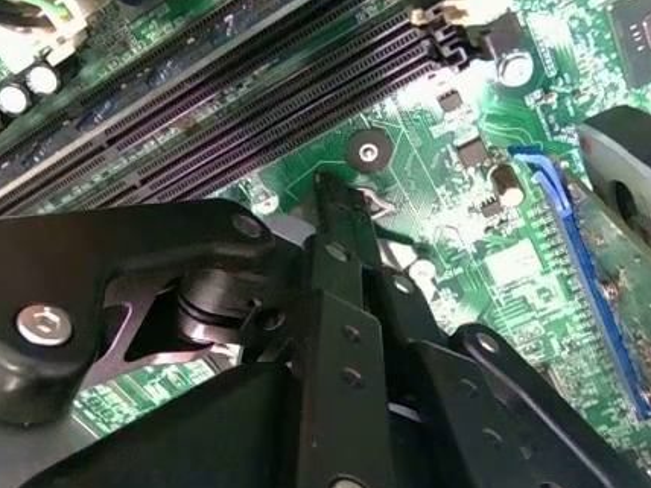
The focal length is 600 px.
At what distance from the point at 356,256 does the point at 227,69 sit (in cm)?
5.1

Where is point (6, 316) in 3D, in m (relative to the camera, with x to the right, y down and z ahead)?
(-0.038, 0.009, 0.069)

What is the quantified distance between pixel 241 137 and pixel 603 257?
3.52 inches

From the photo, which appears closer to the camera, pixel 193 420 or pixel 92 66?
pixel 193 420

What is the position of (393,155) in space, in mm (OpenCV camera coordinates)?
(17, -22, 154)

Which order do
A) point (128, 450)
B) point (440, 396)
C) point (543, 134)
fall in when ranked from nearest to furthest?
point (128, 450), point (440, 396), point (543, 134)

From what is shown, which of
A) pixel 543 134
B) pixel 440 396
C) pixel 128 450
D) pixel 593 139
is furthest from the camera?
pixel 543 134

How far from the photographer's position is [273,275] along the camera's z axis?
0.115 meters

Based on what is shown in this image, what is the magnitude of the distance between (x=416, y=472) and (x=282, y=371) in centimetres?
2.3

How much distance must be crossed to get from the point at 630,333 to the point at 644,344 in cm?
1.1

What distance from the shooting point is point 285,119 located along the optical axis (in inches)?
5.62

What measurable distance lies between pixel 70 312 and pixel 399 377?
0.180ft

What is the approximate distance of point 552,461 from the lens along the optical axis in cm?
10.3

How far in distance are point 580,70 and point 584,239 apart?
0.041 m

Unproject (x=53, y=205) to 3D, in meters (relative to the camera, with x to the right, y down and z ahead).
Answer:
(-0.072, -0.010, 0.155)

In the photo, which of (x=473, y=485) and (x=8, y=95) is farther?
(x=8, y=95)

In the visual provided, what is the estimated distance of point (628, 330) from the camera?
15.6cm

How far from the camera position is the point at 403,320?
0.114m

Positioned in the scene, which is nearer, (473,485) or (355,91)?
(473,485)

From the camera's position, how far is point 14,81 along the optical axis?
127 millimetres

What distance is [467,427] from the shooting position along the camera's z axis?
8.6cm

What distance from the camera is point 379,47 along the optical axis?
0.438 feet

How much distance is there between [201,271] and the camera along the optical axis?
0.108m
